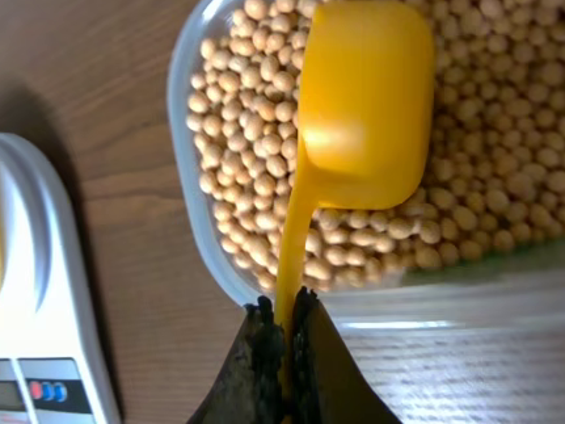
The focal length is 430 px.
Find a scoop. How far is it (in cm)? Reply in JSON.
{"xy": [369, 64], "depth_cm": 10.8}
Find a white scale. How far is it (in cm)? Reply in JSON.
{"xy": [28, 345], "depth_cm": 28.7}
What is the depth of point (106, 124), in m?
0.271
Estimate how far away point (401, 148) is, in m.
0.110
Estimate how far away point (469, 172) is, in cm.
12.9
